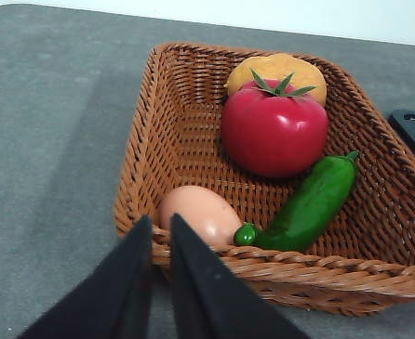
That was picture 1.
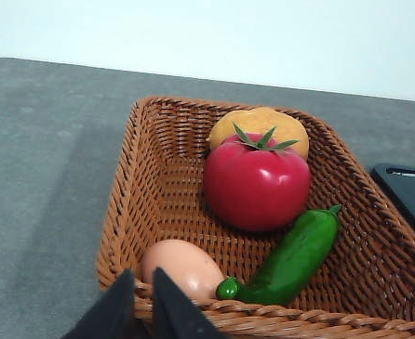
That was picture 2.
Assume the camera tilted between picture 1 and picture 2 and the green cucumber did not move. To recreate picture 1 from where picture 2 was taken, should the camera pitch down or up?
down

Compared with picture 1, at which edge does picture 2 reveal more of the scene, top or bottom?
top

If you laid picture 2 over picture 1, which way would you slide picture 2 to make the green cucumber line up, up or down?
up

